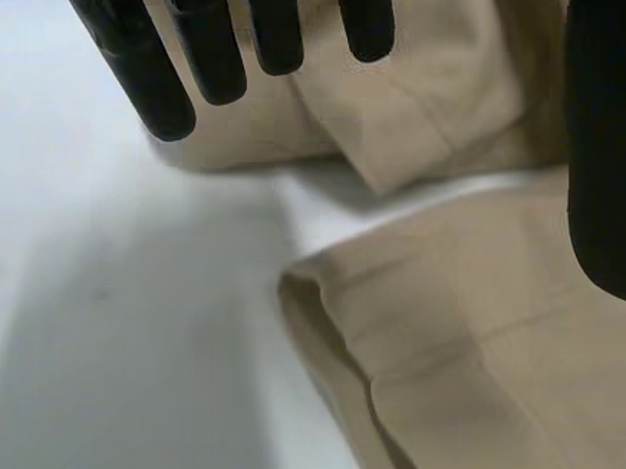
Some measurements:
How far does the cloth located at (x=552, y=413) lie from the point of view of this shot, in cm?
14.9 centimetres

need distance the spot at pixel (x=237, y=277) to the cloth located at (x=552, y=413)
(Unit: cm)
10.4 centimetres

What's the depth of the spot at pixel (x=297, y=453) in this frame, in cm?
14.4 centimetres

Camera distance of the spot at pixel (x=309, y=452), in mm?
144 millimetres

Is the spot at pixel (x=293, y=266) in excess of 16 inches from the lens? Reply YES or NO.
NO

